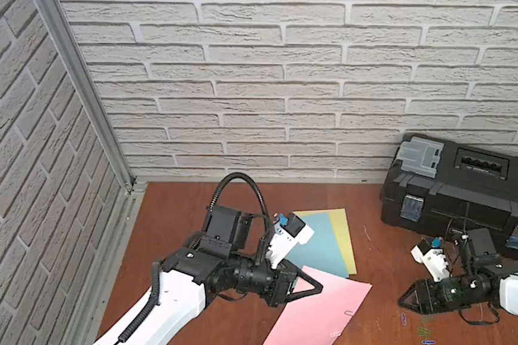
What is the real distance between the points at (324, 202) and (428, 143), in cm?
31.2
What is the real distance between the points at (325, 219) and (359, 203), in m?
0.11
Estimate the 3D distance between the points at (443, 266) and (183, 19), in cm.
74.6
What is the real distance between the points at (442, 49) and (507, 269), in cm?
54.9
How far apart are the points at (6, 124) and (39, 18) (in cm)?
26.2
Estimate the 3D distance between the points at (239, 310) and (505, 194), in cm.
65.9
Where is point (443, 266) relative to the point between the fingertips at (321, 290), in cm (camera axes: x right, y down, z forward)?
24.1, -3.2, 9.4
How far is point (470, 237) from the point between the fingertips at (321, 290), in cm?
27.6
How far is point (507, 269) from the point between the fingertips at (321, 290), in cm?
30.2
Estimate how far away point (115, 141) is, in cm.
114.9
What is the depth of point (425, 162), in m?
1.02
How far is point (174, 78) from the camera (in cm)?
102.3
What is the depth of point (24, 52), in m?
0.82
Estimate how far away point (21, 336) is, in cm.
82.3
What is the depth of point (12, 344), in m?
0.80
